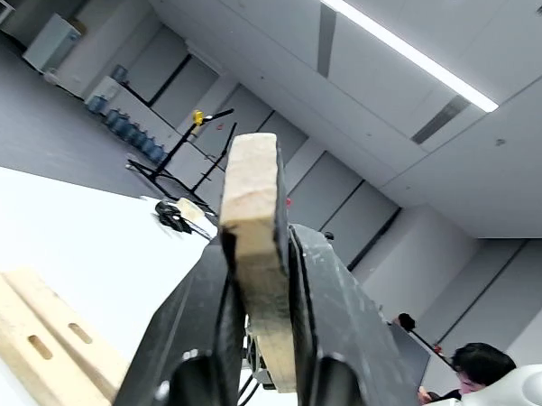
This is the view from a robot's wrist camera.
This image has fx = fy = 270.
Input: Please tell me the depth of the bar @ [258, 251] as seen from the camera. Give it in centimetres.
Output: About 6.2 centimetres
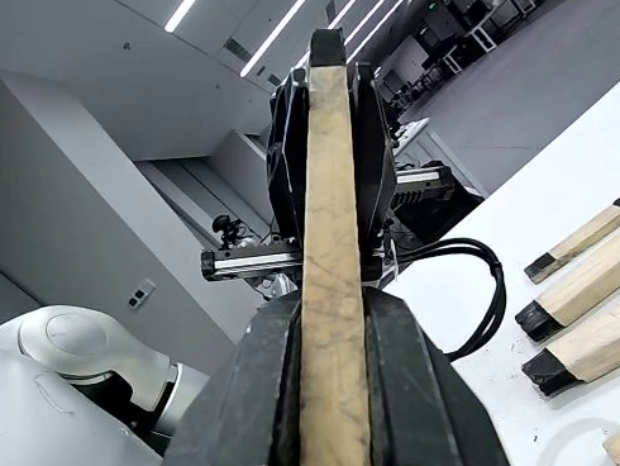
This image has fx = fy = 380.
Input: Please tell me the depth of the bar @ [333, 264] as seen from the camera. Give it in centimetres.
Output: About 8.3 centimetres
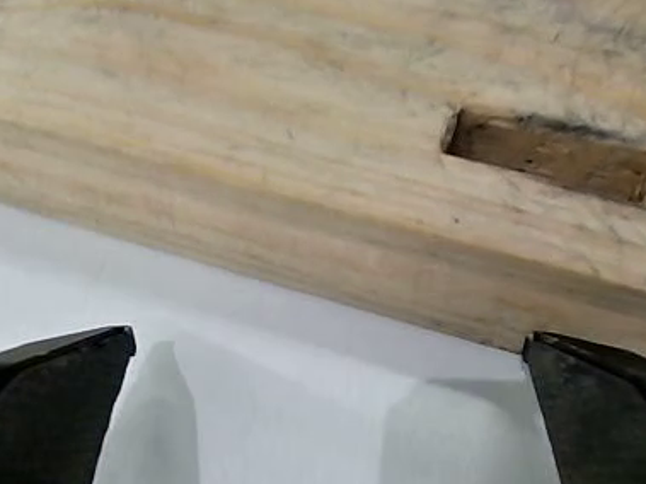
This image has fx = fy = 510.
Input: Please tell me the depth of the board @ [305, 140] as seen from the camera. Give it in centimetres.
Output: About 9.8 centimetres
